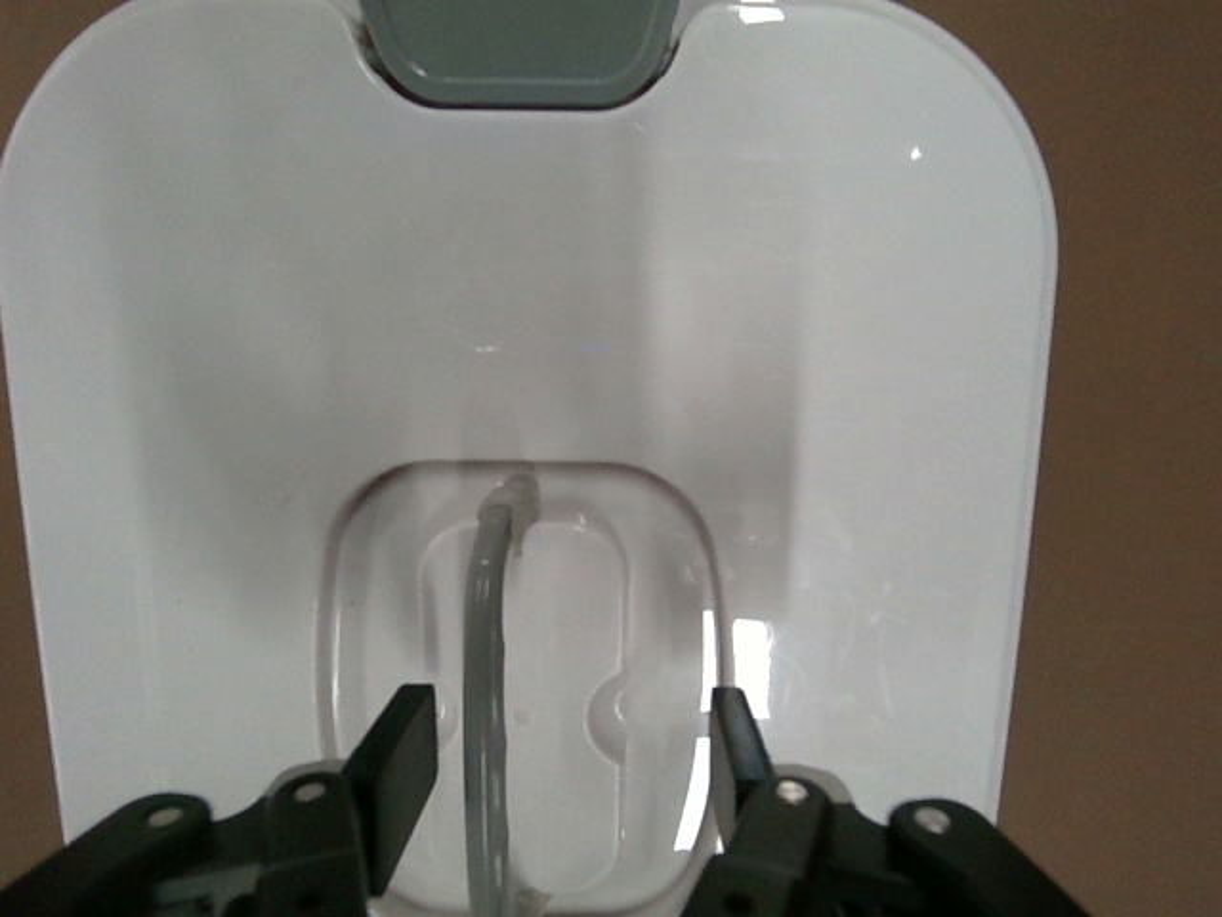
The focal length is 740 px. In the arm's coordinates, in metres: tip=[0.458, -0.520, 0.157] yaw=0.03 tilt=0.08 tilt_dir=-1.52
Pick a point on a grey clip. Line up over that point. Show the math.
Grey clip: at (522, 48)
Where the gripper would land: (574, 710)
Offset right in the image ≈ -0.005 m
Offset up in the image ≈ 0.145 m
Image right, in the arm's axes = (cos(yaw), sin(yaw)) = (cos(0.03), sin(0.03)) = (1.000, 0.030)
Image up, in the arm's axes = (-sin(yaw), cos(yaw)) = (-0.030, 1.000)
Move = offset right * image right + offset up * image up = -0.005 * (1.000, 0.030) + 0.145 * (-0.030, 1.000) = (-0.009, 0.145) m
Goal = tip + move = (0.458, -0.520) + (-0.009, 0.145) = (0.449, -0.375) m
Distance to move = sqrt((-0.009)^2 + 0.145^2) = 0.145 m
Lined up to begin with (within 0.02 m)? 0.145 >= 0.02, so no
